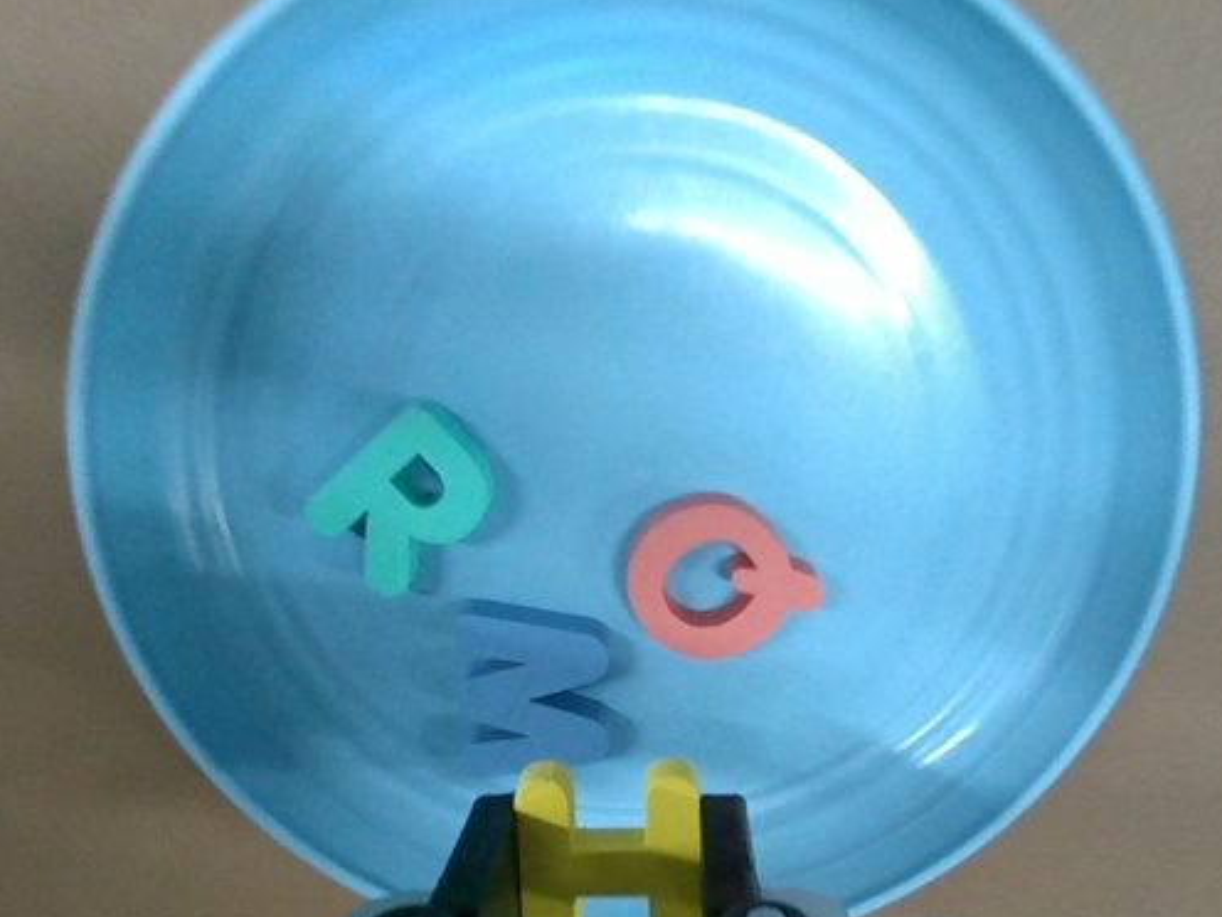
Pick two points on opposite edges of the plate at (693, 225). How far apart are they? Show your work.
Physical span ≈ 19.2 cm
Edges: (70, 411), (1198, 411)
Span in pixels = 1198 - 70 = 1128 px
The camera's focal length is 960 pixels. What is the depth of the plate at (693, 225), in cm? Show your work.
Distance from the camera = focal length · physical span / span in pixels = 960 · 19.2 / 1128 = 16.3 cm
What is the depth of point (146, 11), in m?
0.164
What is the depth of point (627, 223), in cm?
17.4
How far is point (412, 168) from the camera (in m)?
0.168
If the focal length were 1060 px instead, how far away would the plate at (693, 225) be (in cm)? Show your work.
Distance from the camera = focal length · physical span / span in pixels = 1060 · 19.2 / 1128 = 18.0 cm
